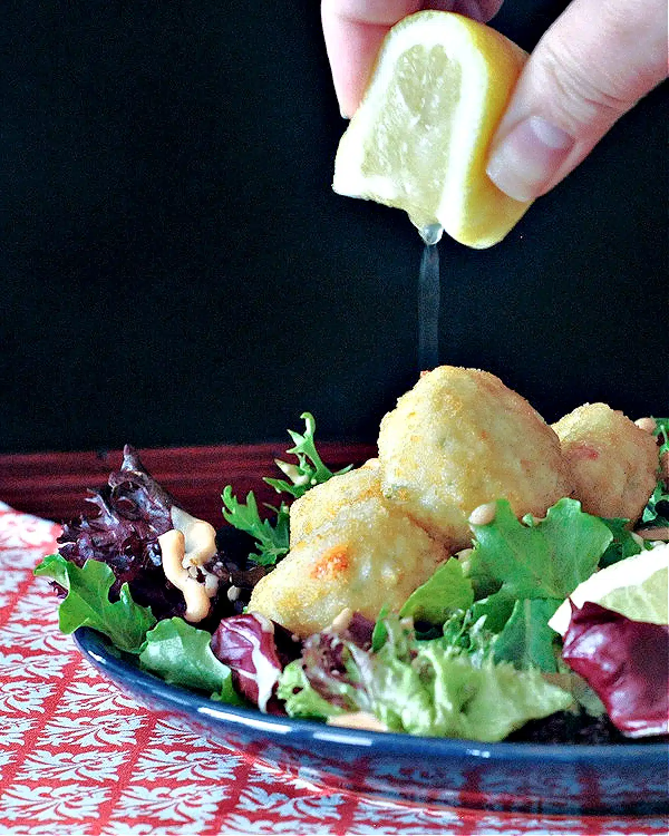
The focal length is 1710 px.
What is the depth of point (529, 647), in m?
0.37
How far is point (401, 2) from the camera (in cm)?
48.2
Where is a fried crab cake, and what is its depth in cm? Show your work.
Location: (349, 568)
Edge pixels: (252, 610), (426, 533)
Apparent span = sqrt((426 - 252)^2 + (610 - 533)^2) = 190 px
Real span ≈ 4.4 cm
Depth = focal length * real span / apparent span = 1710 * 4.4 / 190 = 39.6 cm
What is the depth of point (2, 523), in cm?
59.7
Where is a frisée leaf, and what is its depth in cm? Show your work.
Location: (294, 487)
Edge pixels: (248, 556), (315, 422)
Apparent span = sqrt((315 - 248)^2 + (556 - 422)^2) = 150 px
Real span ≈ 4.4 cm
Depth = focal length * real span / apparent span = 1710 * 4.4 / 150 = 50.2 cm
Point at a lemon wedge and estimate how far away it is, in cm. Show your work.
Location: (435, 127)
Edge pixels: (426, 237), (441, 11)
Apparent span = sqrt((441 - 426)^2 + (237 - 11)^2) = 226 px
Real span ≈ 5.7 cm
Depth = focal length * real span / apparent span = 1710 * 5.7 / 226 = 43.1 cm
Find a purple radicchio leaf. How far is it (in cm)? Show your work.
Location: (127, 535)
Edge pixels: (124, 448), (157, 617)
Apparent span = sqrt((157 - 124)^2 + (617 - 448)^2) = 172 px
Real span ≈ 4.5 cm
Depth = focal length * real span / apparent span = 1710 * 4.5 / 172 = 44.7 cm
